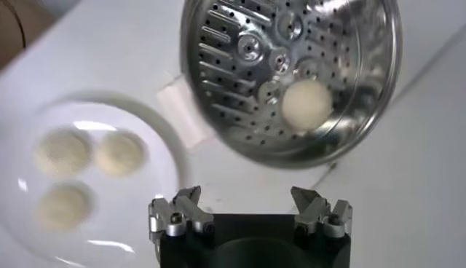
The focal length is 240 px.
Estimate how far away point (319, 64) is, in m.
0.372
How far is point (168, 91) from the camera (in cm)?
29.0
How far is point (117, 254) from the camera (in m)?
0.491
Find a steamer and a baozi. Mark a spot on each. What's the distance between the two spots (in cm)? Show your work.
Steamer: at (240, 80), depth ~ 35.3 cm
Baozi: at (306, 103), depth ~ 34.6 cm
Offset in the image plane ~ 10.0 cm
Depth offset = 35.3 - 34.6 = 0.7 cm
Straight-line distance = sqrt(offset in the image plane**2 + depth offset**2) = sqrt(10.0**2 + 0.7**2) = 10.0 cm
